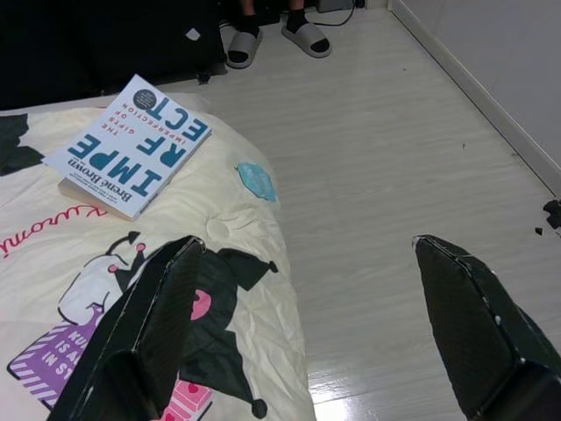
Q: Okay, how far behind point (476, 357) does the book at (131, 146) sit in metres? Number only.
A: 0.440
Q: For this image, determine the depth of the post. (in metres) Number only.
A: can't see any post
